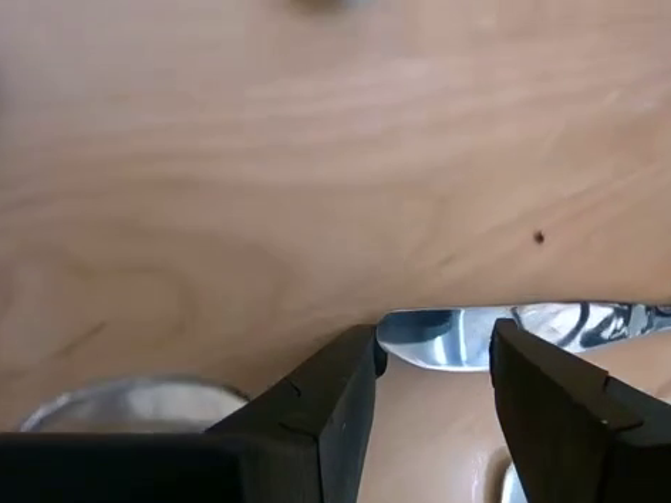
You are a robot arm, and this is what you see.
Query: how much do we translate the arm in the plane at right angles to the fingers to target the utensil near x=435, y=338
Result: 0.002 m right and 0.001 m up
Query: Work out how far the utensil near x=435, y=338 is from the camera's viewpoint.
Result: 0.109 m
